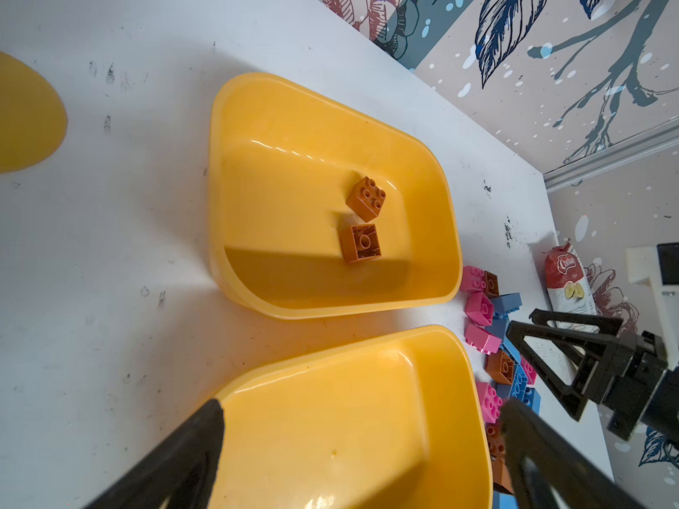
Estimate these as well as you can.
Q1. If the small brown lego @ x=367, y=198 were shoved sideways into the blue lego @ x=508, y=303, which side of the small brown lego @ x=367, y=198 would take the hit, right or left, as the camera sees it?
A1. right

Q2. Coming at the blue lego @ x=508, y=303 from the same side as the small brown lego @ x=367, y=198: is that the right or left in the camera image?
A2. left

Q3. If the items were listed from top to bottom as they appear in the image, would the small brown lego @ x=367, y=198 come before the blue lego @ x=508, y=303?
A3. yes

